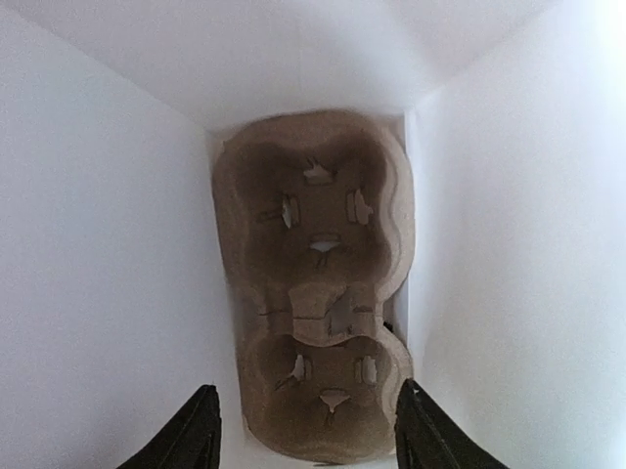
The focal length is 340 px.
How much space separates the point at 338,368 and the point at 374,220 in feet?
0.330

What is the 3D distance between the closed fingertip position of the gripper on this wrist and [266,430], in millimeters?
130

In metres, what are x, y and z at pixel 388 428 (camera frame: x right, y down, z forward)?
(0.051, 0.119, 0.178)

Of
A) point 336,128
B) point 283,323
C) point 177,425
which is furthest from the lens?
point 283,323

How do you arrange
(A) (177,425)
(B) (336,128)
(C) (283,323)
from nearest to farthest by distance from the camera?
1. (A) (177,425)
2. (B) (336,128)
3. (C) (283,323)

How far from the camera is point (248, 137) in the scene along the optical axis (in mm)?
176

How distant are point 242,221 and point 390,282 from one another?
0.087m

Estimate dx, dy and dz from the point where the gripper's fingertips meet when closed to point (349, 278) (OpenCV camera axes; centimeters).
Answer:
(2.4, -2.6, 9.3)

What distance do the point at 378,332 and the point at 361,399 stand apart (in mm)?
59

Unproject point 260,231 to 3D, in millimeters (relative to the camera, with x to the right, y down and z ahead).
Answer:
(-25, -1, 189)

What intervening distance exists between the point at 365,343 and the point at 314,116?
13.0 centimetres

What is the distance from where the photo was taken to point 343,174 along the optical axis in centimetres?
19.1

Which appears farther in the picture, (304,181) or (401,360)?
(304,181)

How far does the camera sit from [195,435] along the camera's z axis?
0.071 m

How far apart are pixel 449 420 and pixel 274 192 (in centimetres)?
15.5

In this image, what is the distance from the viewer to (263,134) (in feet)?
0.574

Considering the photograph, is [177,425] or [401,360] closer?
[177,425]

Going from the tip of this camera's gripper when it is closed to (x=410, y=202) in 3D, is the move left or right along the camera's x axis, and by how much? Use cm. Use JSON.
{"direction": "right", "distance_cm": 5.3}

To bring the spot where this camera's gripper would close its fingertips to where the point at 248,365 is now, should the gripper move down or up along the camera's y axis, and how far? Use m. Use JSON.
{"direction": "down", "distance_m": 0.029}

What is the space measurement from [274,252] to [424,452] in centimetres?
14.0

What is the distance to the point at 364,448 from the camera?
0.594 feet

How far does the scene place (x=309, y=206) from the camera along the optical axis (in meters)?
0.203

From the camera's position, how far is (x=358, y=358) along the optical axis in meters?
0.201

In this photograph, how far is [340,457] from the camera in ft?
0.596

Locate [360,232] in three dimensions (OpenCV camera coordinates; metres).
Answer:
(0.032, 0.000, 0.196)

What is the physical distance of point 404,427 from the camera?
8.6 cm
